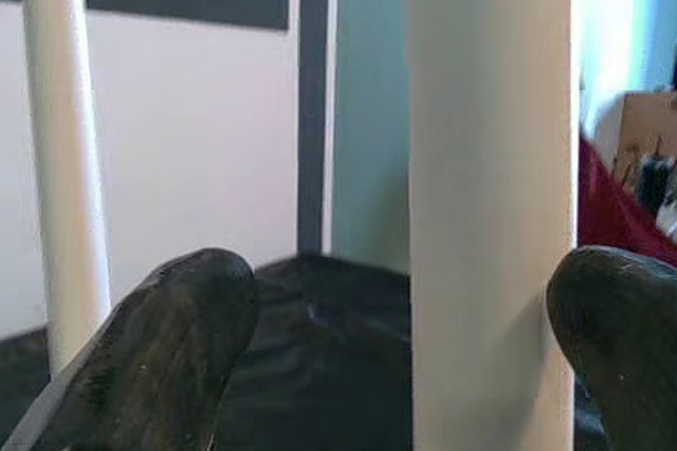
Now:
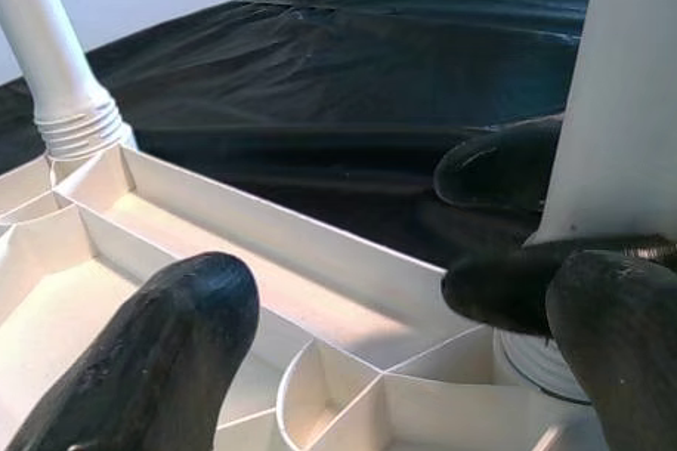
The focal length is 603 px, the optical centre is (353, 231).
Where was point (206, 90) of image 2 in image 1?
hidden
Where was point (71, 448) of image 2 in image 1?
on the gripper
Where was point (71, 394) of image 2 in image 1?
on the gripper
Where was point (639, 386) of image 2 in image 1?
on the gripper
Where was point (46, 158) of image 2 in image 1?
out of view
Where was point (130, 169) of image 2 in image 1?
out of view
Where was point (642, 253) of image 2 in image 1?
out of view
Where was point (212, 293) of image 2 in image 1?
on the gripper
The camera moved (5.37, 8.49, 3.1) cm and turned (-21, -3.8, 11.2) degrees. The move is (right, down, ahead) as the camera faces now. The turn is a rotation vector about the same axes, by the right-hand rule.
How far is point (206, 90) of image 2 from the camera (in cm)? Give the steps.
Same point in image 1: hidden, so can't triangulate
Estimated depth ~ 56.6 cm
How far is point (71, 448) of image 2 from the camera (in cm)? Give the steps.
Same point in image 1: it moves with the camera, so can't triangulate
Estimated depth ~ 5.7 cm
